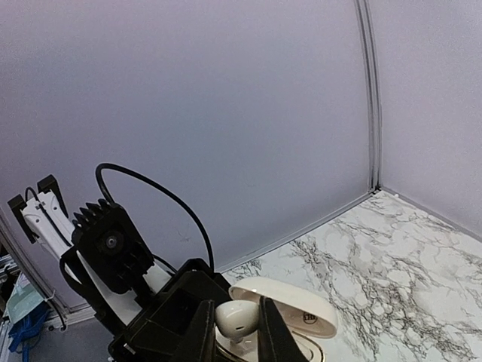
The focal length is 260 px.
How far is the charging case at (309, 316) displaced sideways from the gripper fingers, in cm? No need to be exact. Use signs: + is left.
-3
